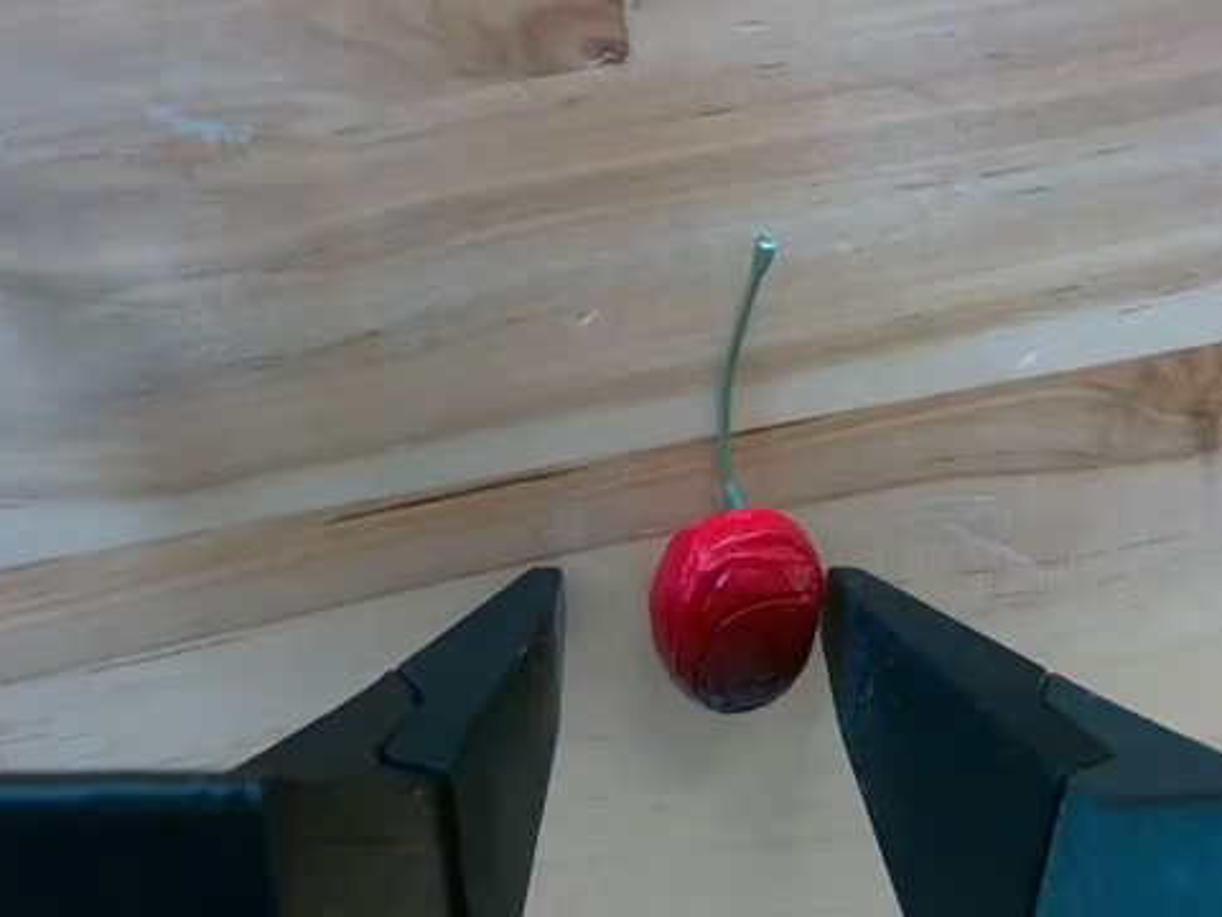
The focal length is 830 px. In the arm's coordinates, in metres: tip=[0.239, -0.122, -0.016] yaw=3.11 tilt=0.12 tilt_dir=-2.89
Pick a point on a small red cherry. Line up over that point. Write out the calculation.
Small red cherry: at (737, 607)
Going straight down, the gripper lands at: (711, 609)
Gap right in the image ≈ 0.002 m
Gap up in the image ≈ 0.004 m
Image right, in the arm's axes = (cos(yaw), sin(yaw)) = (cos(3.11), sin(3.11)) = (-1.000, 0.032)
Image up, in the arm's axes = (-sin(yaw), cos(yaw)) = (-0.032, -1.000)
Move = gap right × image right + gap up × image up = 0.002 × (-1.000, 0.032) + 0.004 × (-0.032, -1.000) = (-0.002, -0.004) m
Target = tip + move = (0.239, -0.122) + (-0.002, -0.004) = (0.237, -0.126) m
Length of the move = √((-0.002)² + (-0.004)²) = 0.004 m
Already lined up (within 0.02 m)? 0.004 < 0.02, so yes
